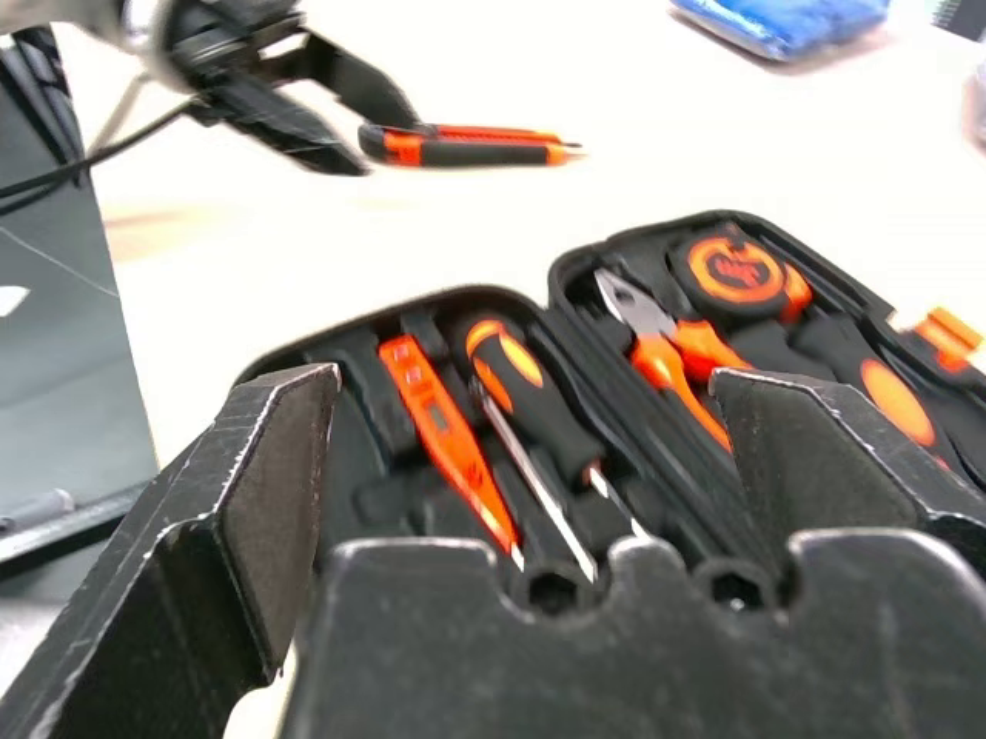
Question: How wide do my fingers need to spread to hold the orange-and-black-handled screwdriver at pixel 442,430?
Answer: 1.7 centimetres

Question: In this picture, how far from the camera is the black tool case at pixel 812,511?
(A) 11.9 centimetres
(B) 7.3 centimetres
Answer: B

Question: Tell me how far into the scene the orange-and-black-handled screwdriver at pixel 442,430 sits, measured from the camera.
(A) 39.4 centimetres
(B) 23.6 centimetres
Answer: B

